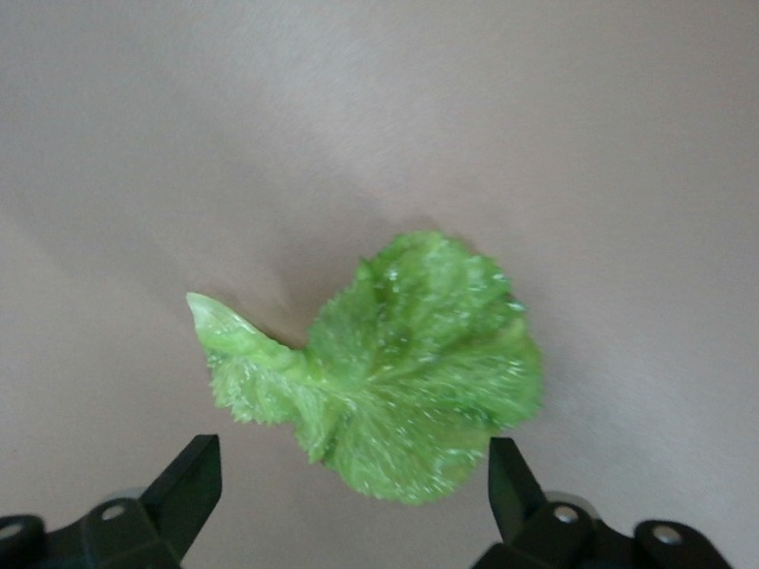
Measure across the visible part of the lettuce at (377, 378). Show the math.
Actual size ~ 14.9 cm
Endpoints: (233, 418), (531, 337)
Size in the image = sqrt((531 - 233)**2 + (418 - 337)**2) = 309 px
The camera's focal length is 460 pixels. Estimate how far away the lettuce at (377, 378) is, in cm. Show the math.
Depth = focal length * actual size / size in the image = 460 * 14.9 / 309 = 22.2 cm
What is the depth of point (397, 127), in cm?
20.5
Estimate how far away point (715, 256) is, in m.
0.21
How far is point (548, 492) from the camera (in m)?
0.23
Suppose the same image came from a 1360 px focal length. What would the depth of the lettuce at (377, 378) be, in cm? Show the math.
Depth = focal length * actual size / size in the image = 1360 * 14.9 / 309 = 65.6 cm
